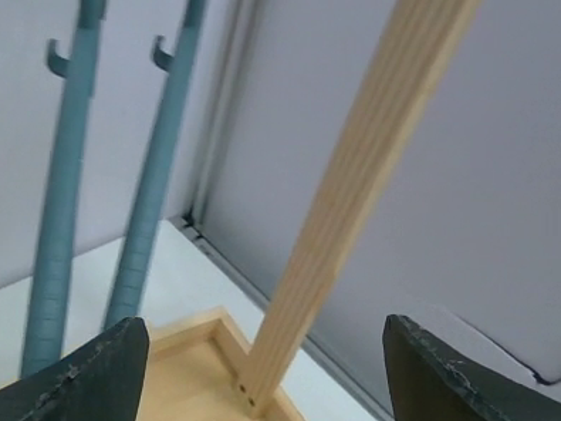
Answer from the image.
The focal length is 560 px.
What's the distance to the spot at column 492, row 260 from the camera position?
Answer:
24.3in.
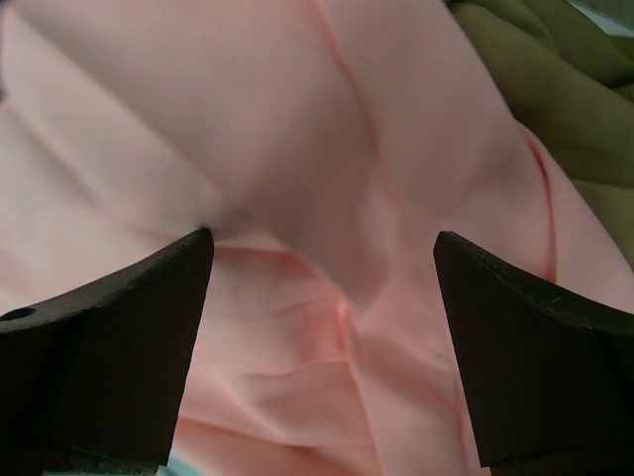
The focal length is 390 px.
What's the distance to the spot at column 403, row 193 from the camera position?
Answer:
6.3in.
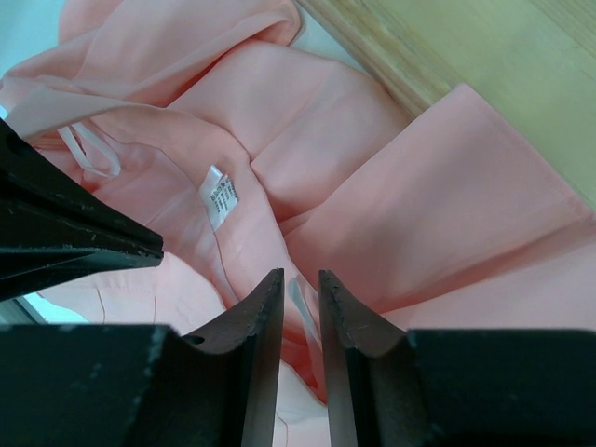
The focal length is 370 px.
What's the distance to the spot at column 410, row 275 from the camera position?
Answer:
7.7in.
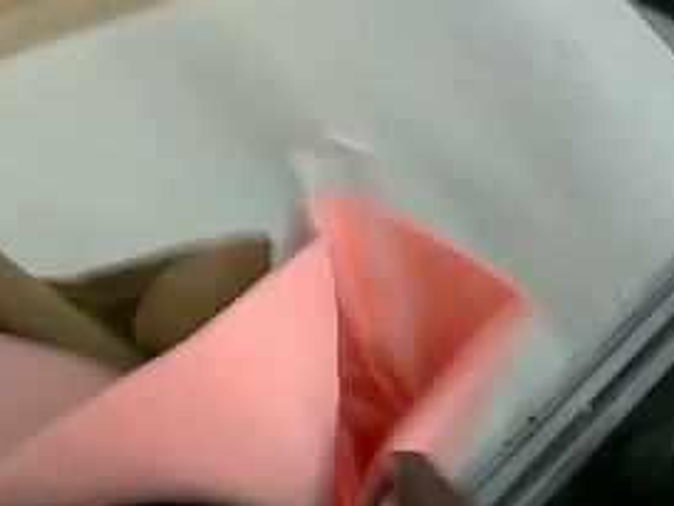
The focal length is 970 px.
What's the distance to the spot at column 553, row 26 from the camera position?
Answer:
24.6in.
